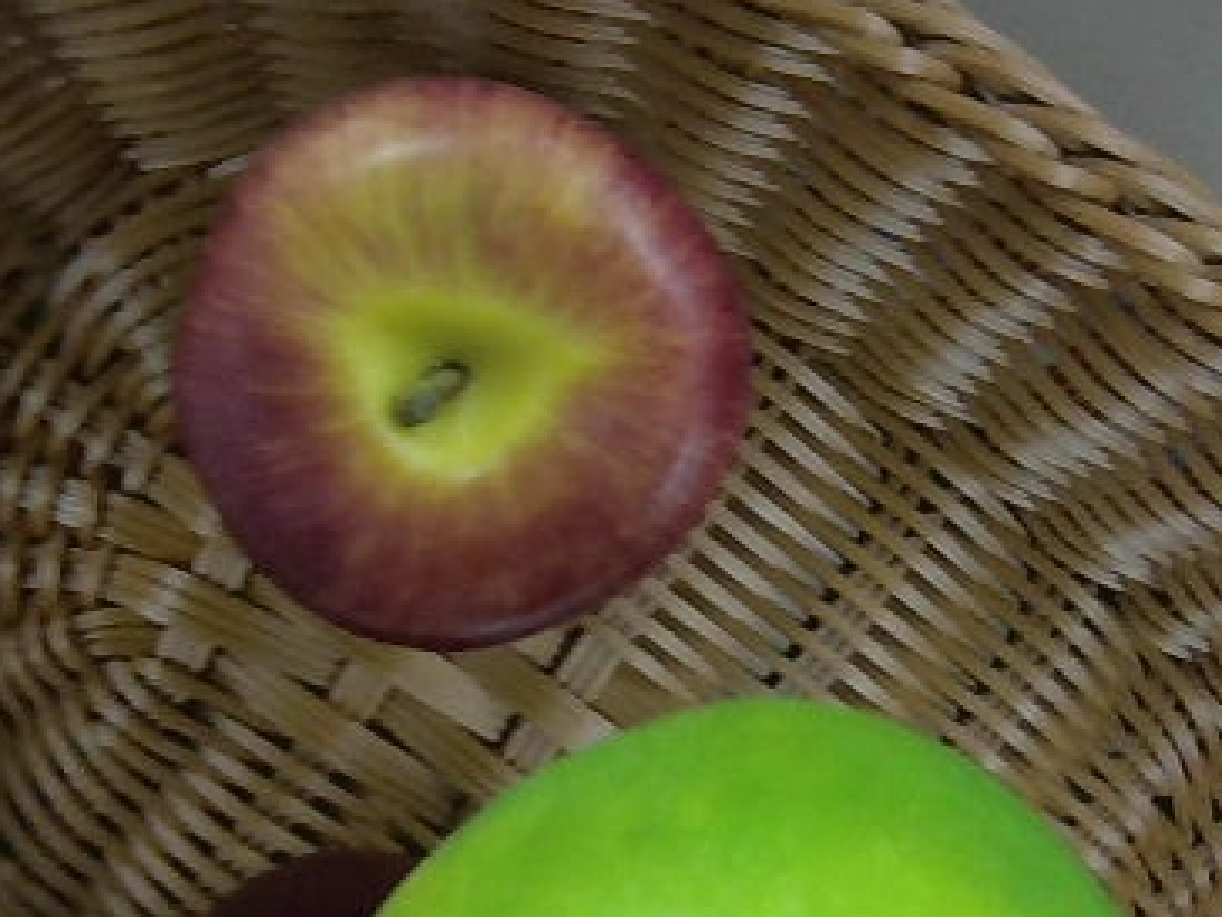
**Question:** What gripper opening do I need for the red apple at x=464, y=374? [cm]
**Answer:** 6.8

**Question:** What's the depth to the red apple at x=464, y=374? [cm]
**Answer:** 19.2

